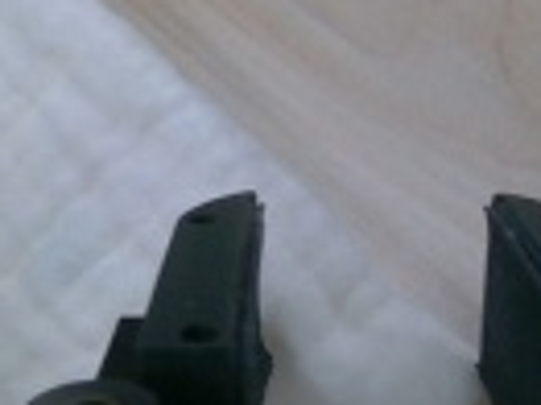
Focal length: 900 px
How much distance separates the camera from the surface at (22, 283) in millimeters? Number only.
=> 116
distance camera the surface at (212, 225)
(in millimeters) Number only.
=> 92
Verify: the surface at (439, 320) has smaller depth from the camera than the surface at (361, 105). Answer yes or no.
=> Yes.
